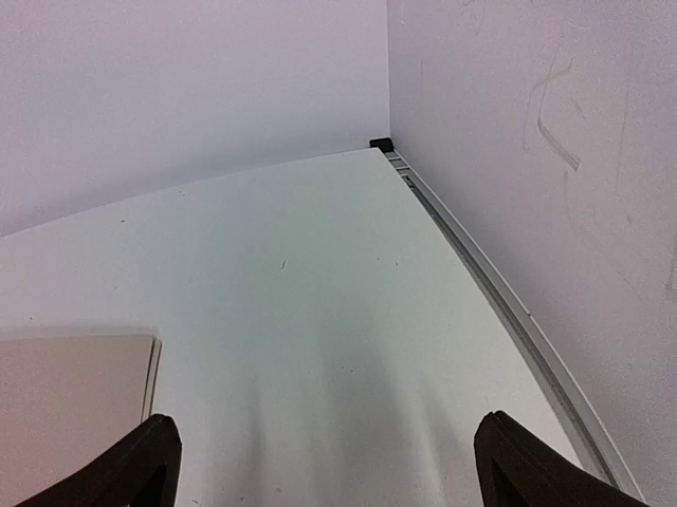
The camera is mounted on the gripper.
### Pixel <538, 23> is how far from the camera? (in mm)
166 millimeters

### What is the distance between the camera and pixel <120, 252>? (in mm)
325 millimeters

### quick check: pixel <314, 130> or pixel <91, 246> closer to cam?
pixel <91, 246>

### Say which is nearer to the lens: pixel <494, 120> or pixel <510, 33>.
pixel <510, 33>

### How far from the camera would you say pixel <517, 74> is? (in mm)
203 millimeters

